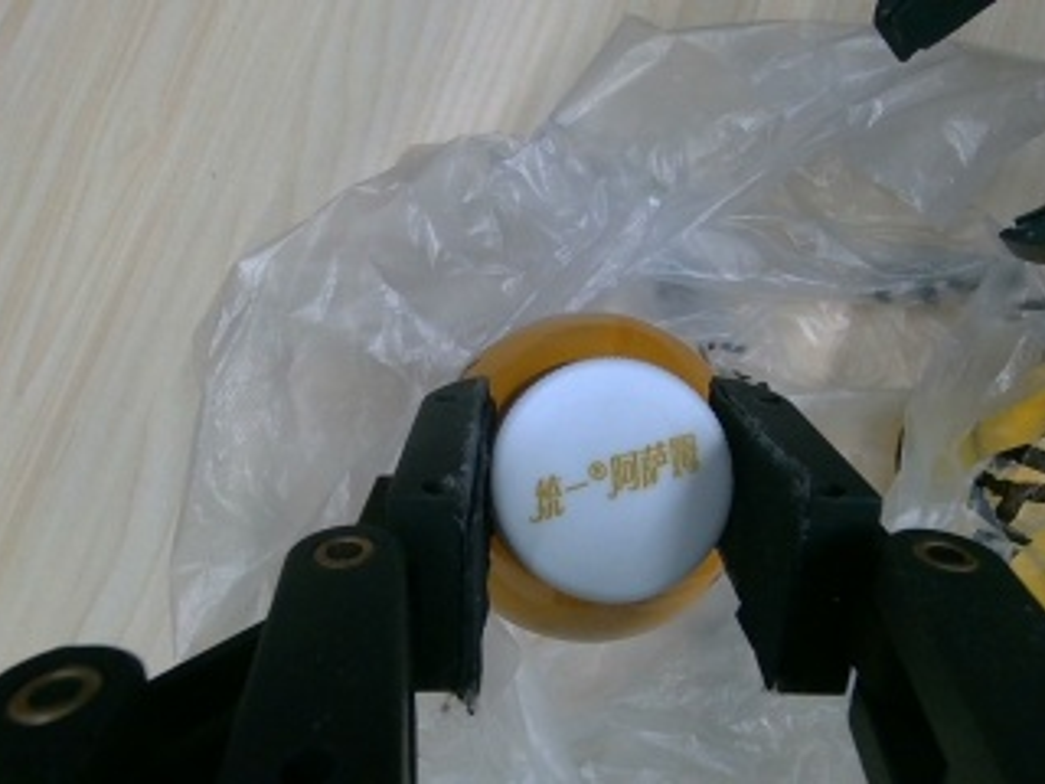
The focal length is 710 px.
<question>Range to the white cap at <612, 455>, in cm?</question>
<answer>9.0</answer>
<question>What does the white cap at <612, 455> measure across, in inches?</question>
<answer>1.2</answer>
